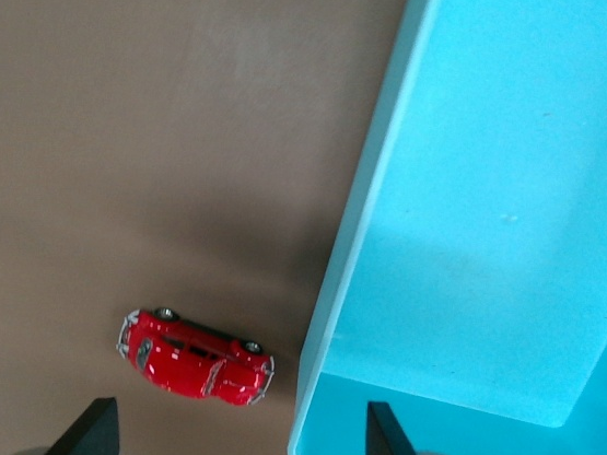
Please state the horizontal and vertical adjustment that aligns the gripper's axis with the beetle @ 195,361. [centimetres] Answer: left: 4.2 centimetres; down: 2.6 centimetres
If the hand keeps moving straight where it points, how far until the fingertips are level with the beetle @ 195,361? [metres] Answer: 0.126 metres
